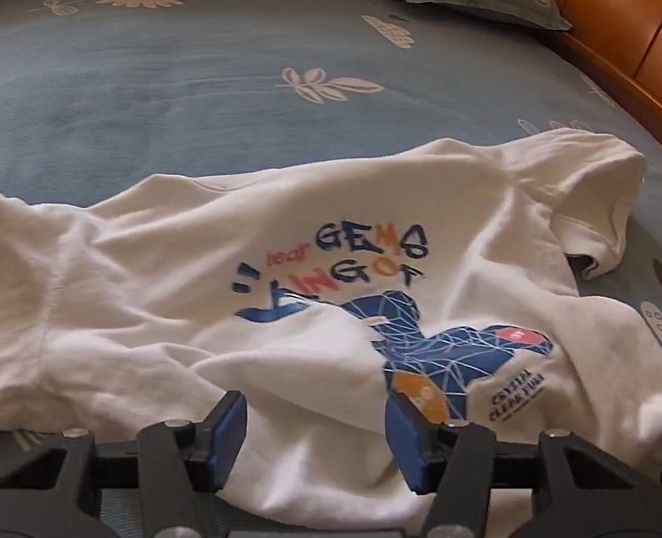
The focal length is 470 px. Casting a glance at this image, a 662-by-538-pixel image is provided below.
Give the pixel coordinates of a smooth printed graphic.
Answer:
(401, 334)

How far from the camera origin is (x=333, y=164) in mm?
310

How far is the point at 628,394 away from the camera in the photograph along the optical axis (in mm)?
204

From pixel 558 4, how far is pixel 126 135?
106.0cm

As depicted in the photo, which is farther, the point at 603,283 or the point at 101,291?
the point at 603,283

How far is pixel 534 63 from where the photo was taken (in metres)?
0.786

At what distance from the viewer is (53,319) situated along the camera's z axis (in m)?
0.198

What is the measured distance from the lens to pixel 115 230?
0.850ft

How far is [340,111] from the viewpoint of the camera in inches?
17.45

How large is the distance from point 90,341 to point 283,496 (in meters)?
0.112

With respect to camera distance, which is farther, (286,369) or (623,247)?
(623,247)

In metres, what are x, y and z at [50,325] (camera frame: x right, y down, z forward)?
(-0.136, 0.026, 0.196)

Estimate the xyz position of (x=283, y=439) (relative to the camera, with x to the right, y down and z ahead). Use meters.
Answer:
(-0.021, 0.075, 0.195)

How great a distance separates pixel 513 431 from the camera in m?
0.194

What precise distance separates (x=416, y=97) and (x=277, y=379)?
0.415m

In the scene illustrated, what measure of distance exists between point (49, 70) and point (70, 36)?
0.103 m

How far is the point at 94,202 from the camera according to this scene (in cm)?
28.7

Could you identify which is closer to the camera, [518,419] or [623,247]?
[518,419]
